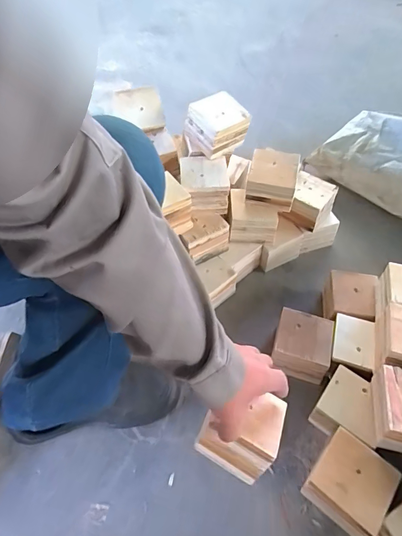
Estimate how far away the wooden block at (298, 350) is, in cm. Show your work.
Opposite edges: (314, 315), (296, 379)
Real size: about 12.1 cm
Apparent size = sqrt((314 - 296)^2 + (379 - 315)^2) = 66 px
Focal length: about 380 px
Depth = focal length * real size / apparent size = 380 * 12.1 / 66 = 69.7 cm
